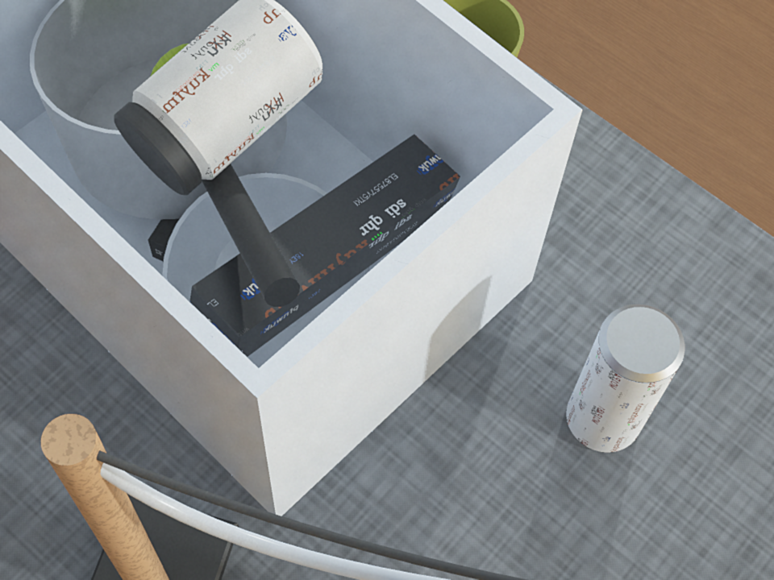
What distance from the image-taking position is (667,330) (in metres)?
0.774

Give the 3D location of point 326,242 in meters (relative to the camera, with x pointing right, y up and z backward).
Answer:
(-0.039, 0.031, -0.804)

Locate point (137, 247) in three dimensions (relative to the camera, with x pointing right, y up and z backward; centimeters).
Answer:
(-18.6, 3.1, -93.7)

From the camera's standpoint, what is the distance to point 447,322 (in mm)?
836

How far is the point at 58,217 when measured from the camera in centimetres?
72.5

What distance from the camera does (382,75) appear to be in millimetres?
873

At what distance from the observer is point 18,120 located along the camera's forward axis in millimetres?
972

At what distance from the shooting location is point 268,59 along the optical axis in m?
0.757

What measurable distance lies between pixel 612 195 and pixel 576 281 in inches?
3.26

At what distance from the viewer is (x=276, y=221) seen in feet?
2.940

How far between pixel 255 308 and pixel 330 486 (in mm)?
160

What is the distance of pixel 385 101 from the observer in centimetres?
89.5

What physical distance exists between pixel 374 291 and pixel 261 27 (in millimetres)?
189

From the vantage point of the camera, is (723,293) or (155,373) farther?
(723,293)

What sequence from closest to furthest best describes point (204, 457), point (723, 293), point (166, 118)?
point (166, 118)
point (204, 457)
point (723, 293)

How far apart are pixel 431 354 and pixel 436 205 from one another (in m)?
0.102

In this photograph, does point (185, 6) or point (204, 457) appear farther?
point (185, 6)

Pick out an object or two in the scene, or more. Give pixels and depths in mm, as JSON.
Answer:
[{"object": "jar", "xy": [220, 93], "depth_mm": 749}]
